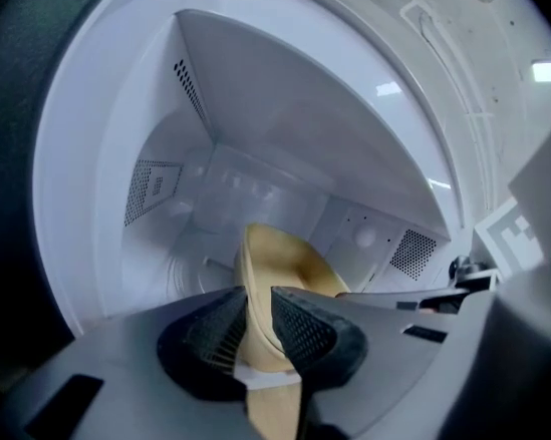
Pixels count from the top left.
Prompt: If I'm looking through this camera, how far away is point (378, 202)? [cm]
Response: Approximately 22.4 cm.

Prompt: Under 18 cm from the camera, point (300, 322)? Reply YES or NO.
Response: YES

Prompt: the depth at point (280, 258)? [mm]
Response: Close to 201 mm.

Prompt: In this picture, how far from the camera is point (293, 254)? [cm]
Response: 20.6 cm or so.

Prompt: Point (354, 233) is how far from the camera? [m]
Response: Around 0.277 m.

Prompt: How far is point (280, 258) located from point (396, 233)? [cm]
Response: Looks like 19.2 cm.

